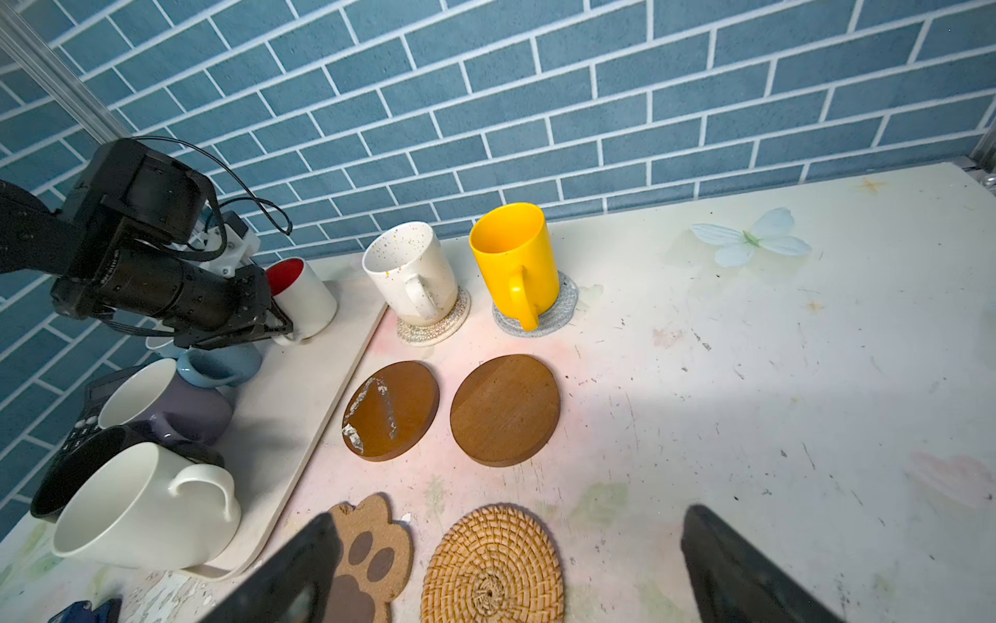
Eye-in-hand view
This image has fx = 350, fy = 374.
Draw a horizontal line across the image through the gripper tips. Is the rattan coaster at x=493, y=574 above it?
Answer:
No.
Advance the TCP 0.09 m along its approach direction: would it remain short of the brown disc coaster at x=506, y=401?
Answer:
Yes.
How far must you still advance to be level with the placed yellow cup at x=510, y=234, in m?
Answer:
Around 0.339 m to go.
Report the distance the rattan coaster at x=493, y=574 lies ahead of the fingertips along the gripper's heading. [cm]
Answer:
About 9.4 cm along the axis.
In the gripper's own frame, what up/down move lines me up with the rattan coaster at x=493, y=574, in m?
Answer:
Move 0.184 m down.
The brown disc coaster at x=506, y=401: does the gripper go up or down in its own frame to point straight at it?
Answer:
The gripper should go down.
